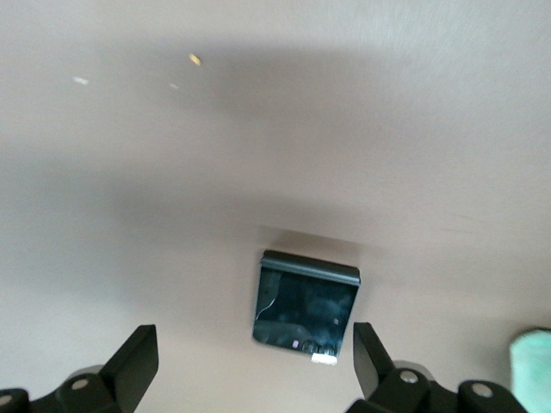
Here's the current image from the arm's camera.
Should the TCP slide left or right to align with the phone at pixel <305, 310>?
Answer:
Right.
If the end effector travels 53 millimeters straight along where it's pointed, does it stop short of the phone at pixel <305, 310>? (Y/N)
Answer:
Y.
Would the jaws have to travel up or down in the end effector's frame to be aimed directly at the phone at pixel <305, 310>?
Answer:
Down.
